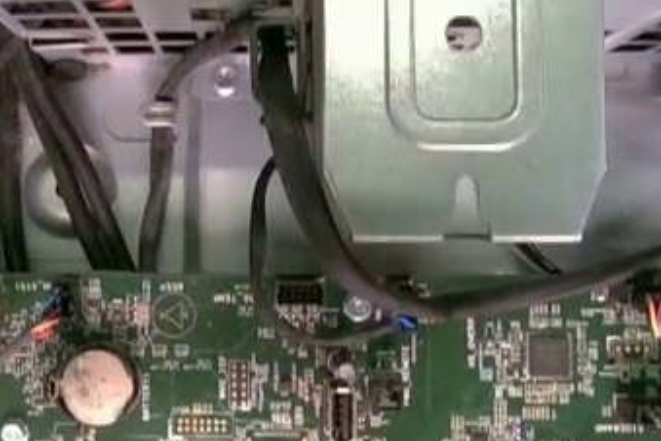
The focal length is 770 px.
Could you check which is nearer to the camera, the round coin battery or the grey sheet-metal drive cage? Answer: The grey sheet-metal drive cage
What does the round coin battery measure across? Roughly is fine. Answer: Approximately 2 centimetres
Estimate the camera's range to the green motherboard. Roughly is fine. Answer: Approximately 21 centimetres
